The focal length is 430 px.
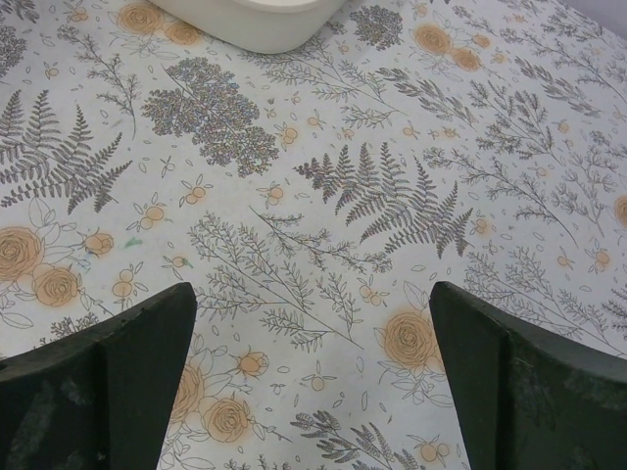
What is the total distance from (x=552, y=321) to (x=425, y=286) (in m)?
0.11

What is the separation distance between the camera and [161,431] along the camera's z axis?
11.8 cm

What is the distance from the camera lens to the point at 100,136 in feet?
1.10

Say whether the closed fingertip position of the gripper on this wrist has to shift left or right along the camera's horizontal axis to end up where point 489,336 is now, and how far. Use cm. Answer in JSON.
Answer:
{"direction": "right", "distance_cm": 4.3}

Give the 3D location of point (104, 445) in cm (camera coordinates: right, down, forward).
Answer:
(-4.3, 4.4, 8.7)

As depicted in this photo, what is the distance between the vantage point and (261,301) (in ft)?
1.01

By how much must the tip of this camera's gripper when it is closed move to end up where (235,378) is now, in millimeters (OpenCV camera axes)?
(-52, 77, 136)

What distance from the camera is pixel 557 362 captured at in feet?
0.25

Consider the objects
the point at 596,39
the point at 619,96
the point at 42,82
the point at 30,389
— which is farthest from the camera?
the point at 596,39

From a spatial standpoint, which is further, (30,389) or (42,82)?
(42,82)

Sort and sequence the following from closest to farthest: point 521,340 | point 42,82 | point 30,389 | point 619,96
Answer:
point 30,389 < point 521,340 < point 42,82 < point 619,96

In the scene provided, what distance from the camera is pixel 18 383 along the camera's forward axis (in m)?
0.06

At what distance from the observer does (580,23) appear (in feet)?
1.64

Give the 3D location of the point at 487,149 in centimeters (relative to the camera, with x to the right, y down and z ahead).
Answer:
(16.4, -8.1, 40.0)

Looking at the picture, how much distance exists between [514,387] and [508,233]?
0.31m

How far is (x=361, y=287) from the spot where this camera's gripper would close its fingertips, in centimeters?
18.1

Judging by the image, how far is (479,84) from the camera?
0.43 metres

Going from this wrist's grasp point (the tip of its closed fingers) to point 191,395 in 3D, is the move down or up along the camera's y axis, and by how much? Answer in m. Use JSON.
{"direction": "down", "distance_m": 0.085}

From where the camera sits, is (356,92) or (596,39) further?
(596,39)

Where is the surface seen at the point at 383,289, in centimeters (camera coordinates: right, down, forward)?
(5.4, 4.2, 32.8)

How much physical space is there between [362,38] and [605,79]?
0.920 ft

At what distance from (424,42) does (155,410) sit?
1.443ft

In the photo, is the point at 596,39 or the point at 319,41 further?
the point at 596,39

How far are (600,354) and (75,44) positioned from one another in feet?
1.41

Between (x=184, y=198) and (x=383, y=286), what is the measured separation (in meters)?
0.17

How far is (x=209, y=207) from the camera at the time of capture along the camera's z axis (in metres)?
0.33

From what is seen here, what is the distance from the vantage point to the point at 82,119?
1.110ft
